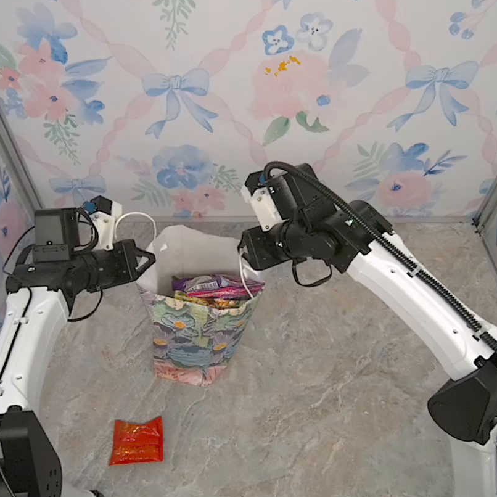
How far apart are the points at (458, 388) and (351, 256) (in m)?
0.186
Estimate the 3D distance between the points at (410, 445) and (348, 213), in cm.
54.9
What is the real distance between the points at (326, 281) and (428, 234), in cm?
66.5
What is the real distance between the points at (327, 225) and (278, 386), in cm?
48.1
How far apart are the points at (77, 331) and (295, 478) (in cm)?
55.0
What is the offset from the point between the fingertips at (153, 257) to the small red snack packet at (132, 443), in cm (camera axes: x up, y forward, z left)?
-34.1, 2.0, 4.2
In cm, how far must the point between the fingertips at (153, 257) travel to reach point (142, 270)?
4.9
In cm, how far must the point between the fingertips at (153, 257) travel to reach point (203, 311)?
14.8
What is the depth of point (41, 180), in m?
1.169
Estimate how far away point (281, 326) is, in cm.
102.8
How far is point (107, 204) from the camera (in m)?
0.758
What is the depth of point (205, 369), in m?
0.909
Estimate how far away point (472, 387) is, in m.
0.484
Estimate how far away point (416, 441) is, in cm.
87.1
